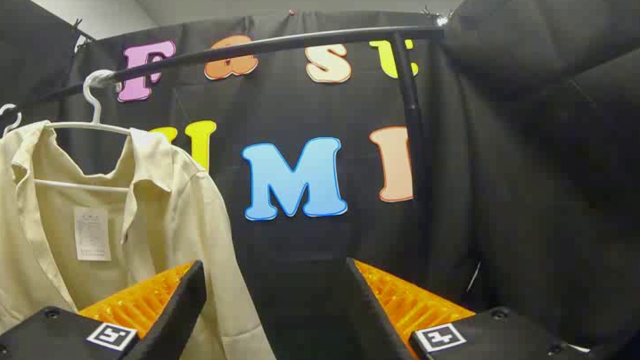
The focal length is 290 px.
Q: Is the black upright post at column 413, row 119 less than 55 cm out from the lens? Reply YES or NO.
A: YES
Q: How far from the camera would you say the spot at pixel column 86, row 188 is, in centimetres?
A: The spot at pixel column 86, row 188 sits about 29.6 cm away.
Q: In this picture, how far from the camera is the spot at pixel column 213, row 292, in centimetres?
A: It's roughly 38.6 cm from the lens.
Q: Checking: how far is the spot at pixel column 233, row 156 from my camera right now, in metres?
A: It's about 0.976 m away.
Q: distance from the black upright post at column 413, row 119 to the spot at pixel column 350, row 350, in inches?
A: I'd say 37.7 in.
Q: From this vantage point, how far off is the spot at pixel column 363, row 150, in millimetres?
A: 999 mm or so.
